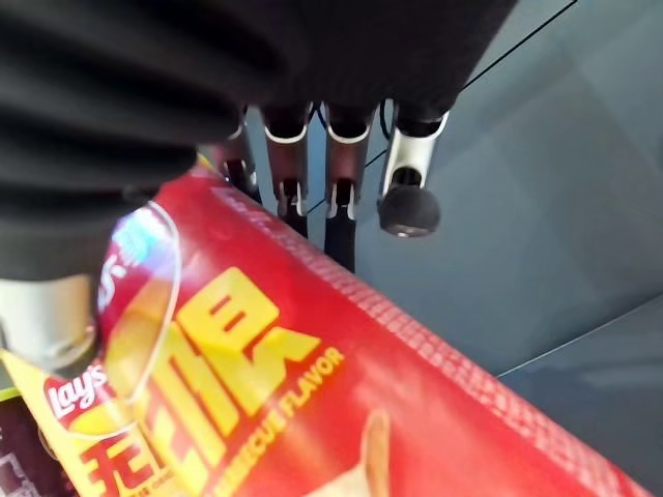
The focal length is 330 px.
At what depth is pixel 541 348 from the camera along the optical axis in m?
0.38

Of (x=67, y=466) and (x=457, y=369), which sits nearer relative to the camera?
(x=457, y=369)

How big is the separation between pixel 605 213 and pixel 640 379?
183 mm

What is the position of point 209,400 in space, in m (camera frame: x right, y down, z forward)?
(-0.022, 0.029, 0.069)

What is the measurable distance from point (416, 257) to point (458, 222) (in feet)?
0.20

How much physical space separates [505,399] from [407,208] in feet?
0.18

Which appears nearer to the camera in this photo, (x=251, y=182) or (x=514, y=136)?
(x=251, y=182)

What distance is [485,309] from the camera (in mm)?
389

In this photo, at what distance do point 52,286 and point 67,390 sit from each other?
62mm

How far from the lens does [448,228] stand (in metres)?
0.39

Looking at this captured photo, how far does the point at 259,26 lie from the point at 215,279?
52 millimetres

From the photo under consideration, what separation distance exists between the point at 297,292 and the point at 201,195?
4.4 centimetres

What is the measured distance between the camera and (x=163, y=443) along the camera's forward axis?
72 mm

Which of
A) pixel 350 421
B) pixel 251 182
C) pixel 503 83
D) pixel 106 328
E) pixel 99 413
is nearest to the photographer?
pixel 350 421

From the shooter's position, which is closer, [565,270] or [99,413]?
[99,413]

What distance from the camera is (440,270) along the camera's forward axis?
0.40 metres

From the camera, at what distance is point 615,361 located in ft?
1.16

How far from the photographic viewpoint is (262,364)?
69 millimetres

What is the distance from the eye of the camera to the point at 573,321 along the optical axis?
36.5 centimetres

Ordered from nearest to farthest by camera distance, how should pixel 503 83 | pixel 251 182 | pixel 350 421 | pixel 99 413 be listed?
pixel 350 421
pixel 99 413
pixel 251 182
pixel 503 83

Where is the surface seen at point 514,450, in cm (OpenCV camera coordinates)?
(3.6, 3.4, 5.9)

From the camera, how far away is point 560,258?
1.180ft

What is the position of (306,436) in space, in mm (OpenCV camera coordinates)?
(-2, 32, 62)
